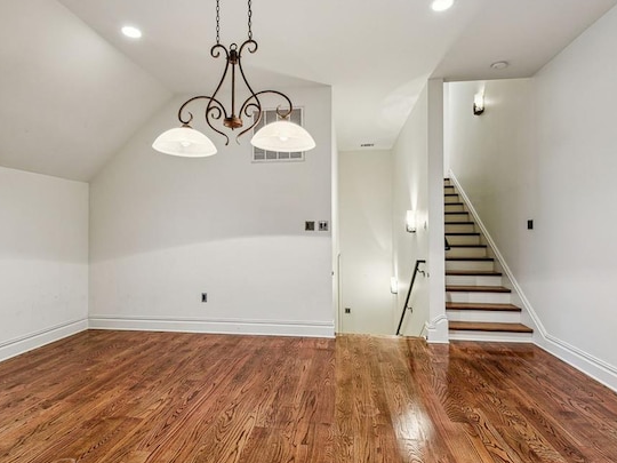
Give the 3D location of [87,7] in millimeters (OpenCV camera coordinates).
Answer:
(-1699, -1715, 2453)

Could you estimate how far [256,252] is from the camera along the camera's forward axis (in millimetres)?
3965

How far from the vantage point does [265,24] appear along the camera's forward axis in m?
2.67

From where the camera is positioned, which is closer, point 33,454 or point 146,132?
point 33,454

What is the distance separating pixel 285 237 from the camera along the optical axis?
393 centimetres

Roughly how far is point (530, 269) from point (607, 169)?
1374 mm

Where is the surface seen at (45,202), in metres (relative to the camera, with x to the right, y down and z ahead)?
(-2.96, -0.32, 3.56)

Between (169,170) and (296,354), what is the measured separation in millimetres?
2721

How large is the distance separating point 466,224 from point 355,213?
228 cm

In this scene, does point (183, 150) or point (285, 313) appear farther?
point (285, 313)

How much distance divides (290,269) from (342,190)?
354cm

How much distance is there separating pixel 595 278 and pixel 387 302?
434 cm

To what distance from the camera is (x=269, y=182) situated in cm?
396

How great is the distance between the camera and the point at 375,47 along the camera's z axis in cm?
305

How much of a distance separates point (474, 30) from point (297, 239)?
2.62 meters

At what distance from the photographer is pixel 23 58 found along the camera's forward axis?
2513 millimetres

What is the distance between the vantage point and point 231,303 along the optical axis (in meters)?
3.99

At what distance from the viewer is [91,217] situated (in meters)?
4.16

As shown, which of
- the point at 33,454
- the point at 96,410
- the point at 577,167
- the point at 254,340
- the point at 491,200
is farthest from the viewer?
the point at 491,200

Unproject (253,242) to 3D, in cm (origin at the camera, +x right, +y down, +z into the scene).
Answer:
(-69, 14, 397)

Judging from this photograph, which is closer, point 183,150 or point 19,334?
point 183,150

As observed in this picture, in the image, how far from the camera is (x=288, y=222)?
155 inches

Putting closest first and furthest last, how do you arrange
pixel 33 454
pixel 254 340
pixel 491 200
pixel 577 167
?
1. pixel 33 454
2. pixel 577 167
3. pixel 254 340
4. pixel 491 200
